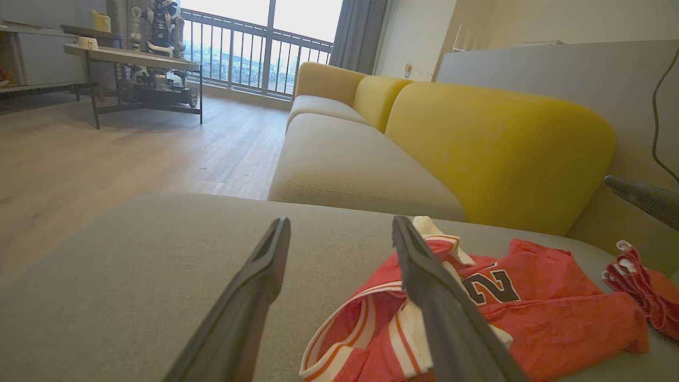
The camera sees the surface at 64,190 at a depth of 97.1 centimeters.
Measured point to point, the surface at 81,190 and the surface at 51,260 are 102.3 centimeters apart.
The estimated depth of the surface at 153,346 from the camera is 20.7 centimeters.
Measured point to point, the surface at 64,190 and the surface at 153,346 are 121.5 centimeters apart.
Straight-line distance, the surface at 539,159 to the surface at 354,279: 64.6 centimeters.
